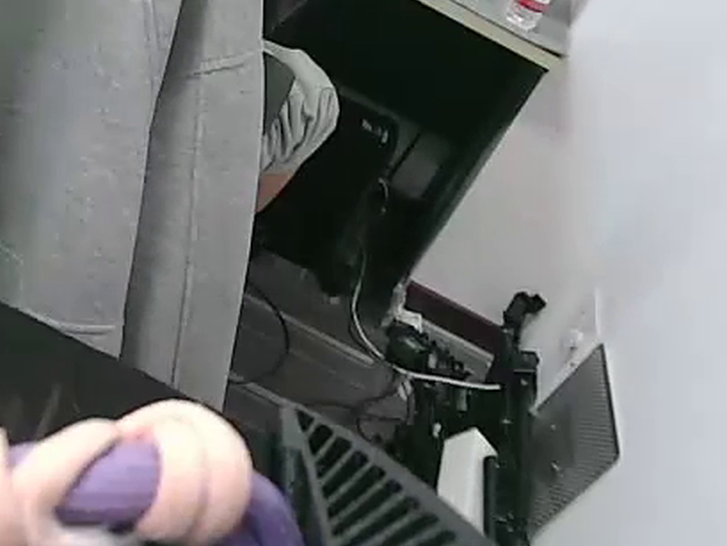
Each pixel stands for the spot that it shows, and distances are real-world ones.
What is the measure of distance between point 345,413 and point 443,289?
44.9cm

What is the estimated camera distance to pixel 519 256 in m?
1.74

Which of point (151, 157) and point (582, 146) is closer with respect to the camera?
point (151, 157)

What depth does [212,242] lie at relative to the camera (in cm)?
60.1

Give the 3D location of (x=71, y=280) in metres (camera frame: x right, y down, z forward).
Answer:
(-0.206, 0.005, 0.558)

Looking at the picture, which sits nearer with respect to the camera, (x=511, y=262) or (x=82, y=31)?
(x=82, y=31)

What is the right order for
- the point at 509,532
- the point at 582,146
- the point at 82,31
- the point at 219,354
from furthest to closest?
the point at 582,146 → the point at 509,532 → the point at 219,354 → the point at 82,31

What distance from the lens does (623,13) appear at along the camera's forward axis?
4.768 ft

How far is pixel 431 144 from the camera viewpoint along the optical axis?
65.67 inches

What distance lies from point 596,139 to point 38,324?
1.28 m

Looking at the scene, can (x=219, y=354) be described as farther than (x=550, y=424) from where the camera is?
No

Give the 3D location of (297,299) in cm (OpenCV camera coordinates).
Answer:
(-13.9, 5.6, 168.8)

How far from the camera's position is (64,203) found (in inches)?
21.17

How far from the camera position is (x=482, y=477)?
121.1 centimetres

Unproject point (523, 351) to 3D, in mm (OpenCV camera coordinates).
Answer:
(292, 144, 1498)

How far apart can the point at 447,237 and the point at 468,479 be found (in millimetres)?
722

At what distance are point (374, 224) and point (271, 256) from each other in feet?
0.79

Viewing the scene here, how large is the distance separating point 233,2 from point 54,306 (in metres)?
0.25

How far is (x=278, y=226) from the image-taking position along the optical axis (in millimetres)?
1775

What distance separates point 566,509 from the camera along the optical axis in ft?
3.73

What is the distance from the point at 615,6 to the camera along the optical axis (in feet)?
4.83

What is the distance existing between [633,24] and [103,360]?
4.186 feet

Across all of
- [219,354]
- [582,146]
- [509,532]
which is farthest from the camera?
[582,146]
